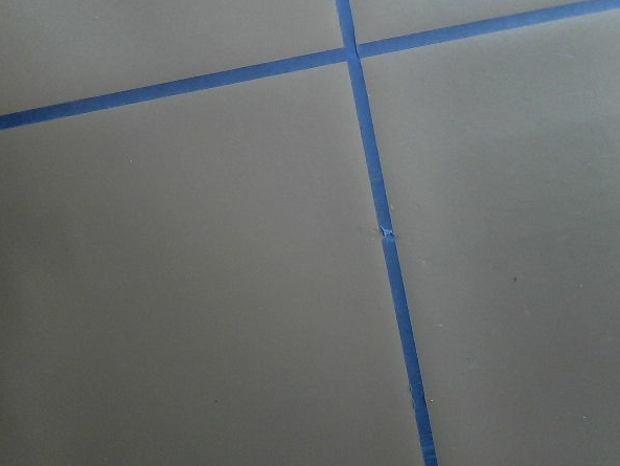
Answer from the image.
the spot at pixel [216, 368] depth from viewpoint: 36.0 cm
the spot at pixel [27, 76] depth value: 34.7 cm
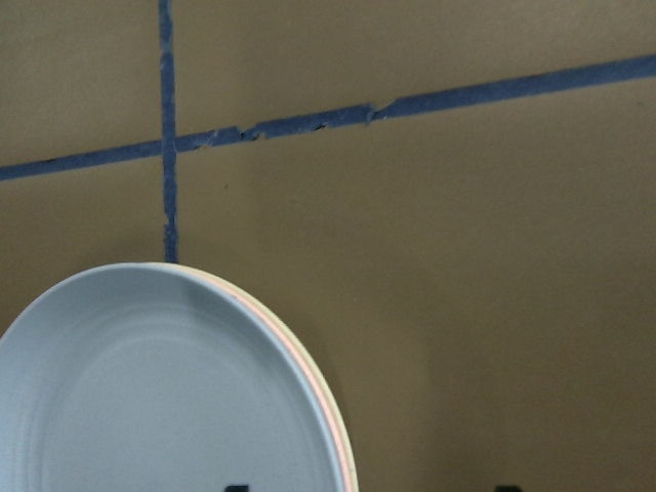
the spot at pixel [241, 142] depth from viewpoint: 27.8 cm
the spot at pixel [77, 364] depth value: 28.5 cm
